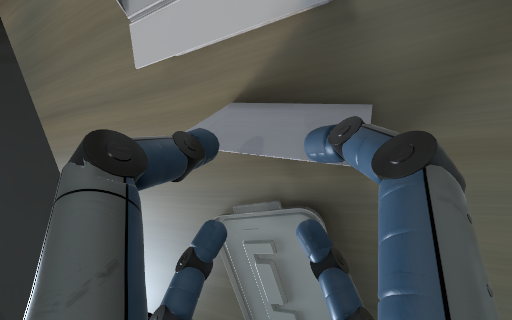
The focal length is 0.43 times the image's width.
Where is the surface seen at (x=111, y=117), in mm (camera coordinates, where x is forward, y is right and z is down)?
(450, -282, -83)

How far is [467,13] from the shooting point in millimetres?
200

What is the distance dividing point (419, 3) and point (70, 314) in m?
0.30

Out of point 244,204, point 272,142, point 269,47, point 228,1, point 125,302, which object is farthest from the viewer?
point 244,204

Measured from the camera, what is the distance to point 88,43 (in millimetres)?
420

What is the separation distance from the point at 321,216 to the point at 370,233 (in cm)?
6.2

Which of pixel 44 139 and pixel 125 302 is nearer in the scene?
pixel 125 302

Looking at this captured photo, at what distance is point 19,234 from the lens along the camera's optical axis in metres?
1.40

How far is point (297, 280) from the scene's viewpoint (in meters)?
0.36

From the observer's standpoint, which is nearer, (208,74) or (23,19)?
(208,74)

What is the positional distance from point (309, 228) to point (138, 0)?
31.4cm

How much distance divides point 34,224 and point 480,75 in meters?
2.09

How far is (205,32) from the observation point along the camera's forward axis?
0.817ft

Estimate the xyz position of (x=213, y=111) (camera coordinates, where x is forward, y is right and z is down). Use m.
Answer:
(0.343, -0.063, -0.072)

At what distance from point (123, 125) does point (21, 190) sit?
155.6cm

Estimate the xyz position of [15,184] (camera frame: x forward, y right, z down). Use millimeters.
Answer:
(1393, -1454, 148)

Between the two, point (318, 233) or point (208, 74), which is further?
point (208, 74)

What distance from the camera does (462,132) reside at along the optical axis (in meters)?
0.22

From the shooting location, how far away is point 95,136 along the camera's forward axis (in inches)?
2.49

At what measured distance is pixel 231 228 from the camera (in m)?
0.39

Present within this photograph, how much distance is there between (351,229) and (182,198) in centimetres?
29.0

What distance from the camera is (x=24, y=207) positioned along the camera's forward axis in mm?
1423

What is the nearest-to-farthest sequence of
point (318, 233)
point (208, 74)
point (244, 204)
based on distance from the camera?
point (318, 233), point (208, 74), point (244, 204)
